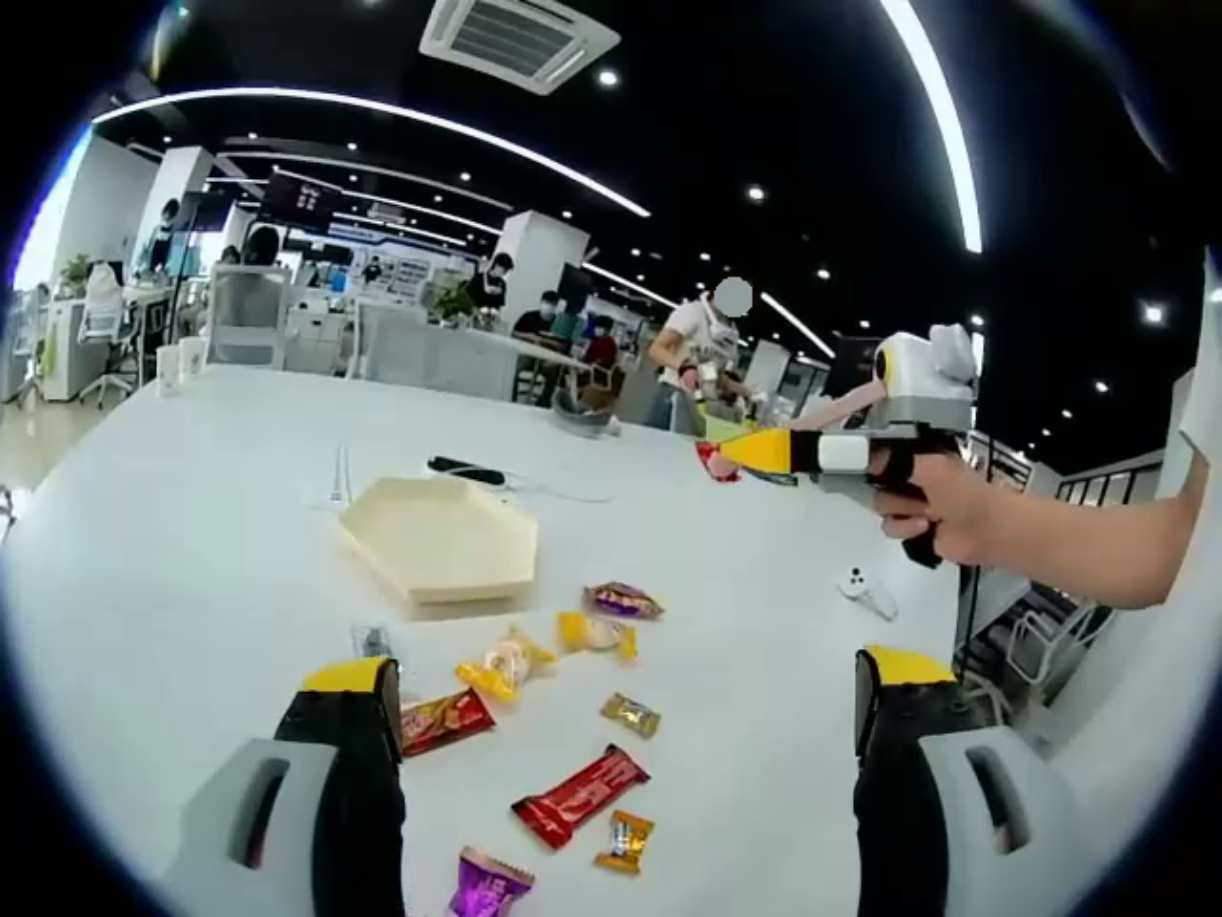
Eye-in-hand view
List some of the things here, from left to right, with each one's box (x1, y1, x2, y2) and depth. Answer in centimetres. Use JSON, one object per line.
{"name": "beige hexagonal tray", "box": [340, 478, 537, 602], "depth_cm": 39.7}
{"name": "gray office chair", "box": [346, 296, 428, 384], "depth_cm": 87.1}
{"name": "red candy bar", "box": [401, 688, 495, 757], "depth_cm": 19.0}
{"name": "green potted plant", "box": [435, 285, 474, 321], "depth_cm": 280.3}
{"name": "yellow wrapped candy", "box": [456, 627, 556, 703], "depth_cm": 26.9}
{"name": "red candy bar", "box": [512, 745, 649, 850], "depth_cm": 17.7}
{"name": "yellow wrapped candy", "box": [558, 611, 638, 659], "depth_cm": 33.5}
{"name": "purple candy", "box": [584, 581, 664, 619], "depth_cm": 39.4}
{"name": "small gold candy", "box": [601, 692, 661, 737], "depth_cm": 26.5}
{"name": "white game controller", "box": [838, 567, 897, 621], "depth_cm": 61.4}

